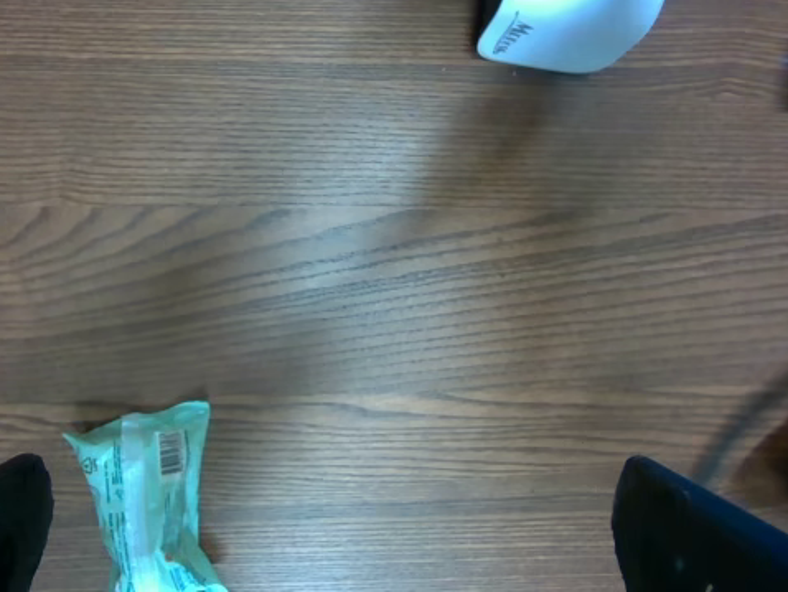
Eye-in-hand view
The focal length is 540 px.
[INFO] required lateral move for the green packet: left
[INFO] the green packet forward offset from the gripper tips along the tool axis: 0.166 metres
